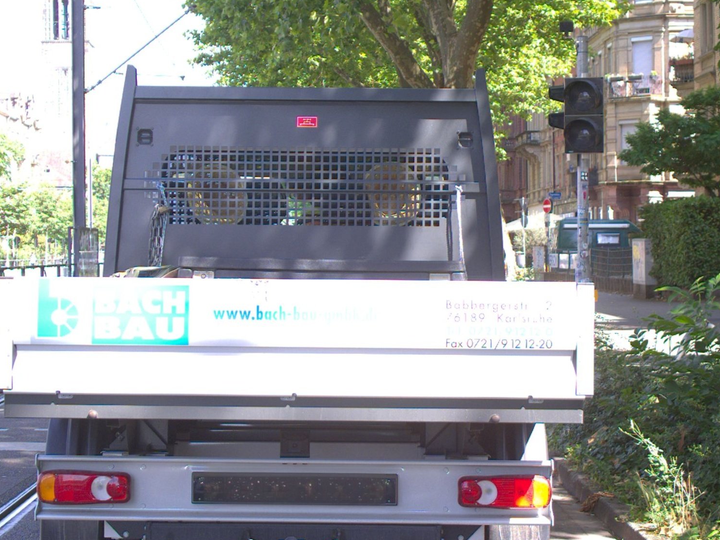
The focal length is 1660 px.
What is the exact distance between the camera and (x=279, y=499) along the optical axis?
6.21 meters

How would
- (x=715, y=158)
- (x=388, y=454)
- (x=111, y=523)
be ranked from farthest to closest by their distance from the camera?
(x=715, y=158) → (x=388, y=454) → (x=111, y=523)

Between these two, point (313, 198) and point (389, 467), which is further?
point (313, 198)

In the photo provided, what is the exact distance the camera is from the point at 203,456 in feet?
23.0

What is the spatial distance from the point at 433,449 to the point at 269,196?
1.97 metres

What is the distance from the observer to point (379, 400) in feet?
18.8

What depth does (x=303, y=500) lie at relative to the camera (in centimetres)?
623

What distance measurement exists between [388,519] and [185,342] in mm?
1070

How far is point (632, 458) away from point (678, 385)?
54 centimetres

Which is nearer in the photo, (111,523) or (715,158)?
(111,523)

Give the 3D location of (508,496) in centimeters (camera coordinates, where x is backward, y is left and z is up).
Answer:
(-600, -54, -81)

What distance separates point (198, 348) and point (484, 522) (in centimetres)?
128

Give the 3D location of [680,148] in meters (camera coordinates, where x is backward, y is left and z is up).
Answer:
(-41.49, -7.98, 3.02)

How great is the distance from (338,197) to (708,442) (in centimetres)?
286

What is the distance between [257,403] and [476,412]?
0.76 meters

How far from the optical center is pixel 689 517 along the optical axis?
8315 mm

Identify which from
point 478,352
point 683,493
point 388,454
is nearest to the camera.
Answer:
point 478,352

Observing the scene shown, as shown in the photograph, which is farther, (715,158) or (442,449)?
(715,158)

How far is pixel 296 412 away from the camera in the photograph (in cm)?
576

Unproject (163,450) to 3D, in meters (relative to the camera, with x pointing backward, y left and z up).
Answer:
(-6.32, 0.75, -0.69)

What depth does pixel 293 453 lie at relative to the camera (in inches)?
273

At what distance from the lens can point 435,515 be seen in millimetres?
6174

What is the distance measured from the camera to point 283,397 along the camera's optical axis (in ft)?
18.7
